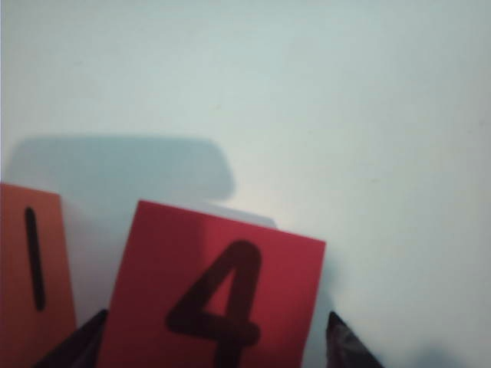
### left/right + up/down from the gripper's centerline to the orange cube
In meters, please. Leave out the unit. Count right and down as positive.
[-0.057, -0.008]

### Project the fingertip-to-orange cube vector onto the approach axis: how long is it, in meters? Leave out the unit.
0.015

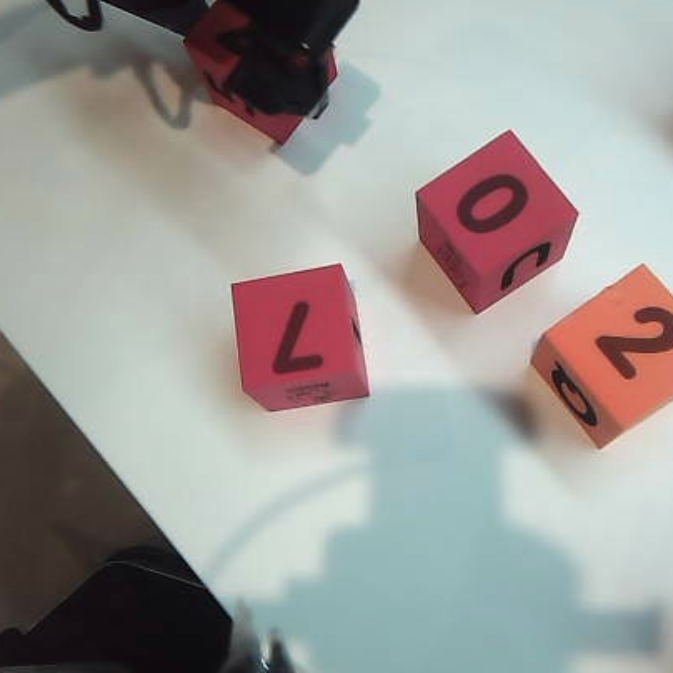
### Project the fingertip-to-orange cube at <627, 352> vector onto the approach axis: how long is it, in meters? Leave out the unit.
0.201

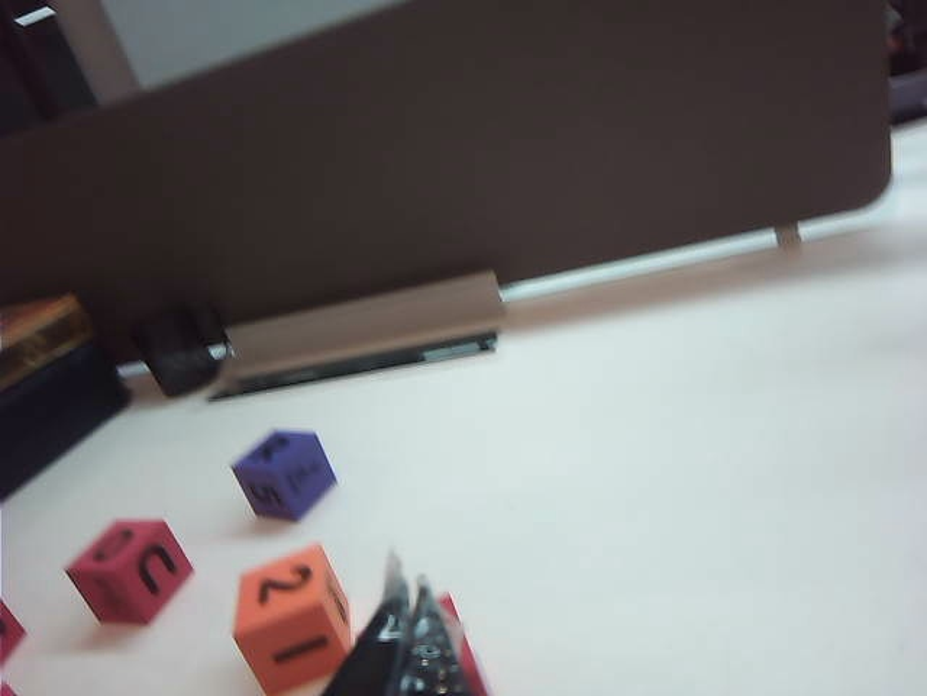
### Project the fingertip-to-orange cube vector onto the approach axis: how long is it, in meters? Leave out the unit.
0.166

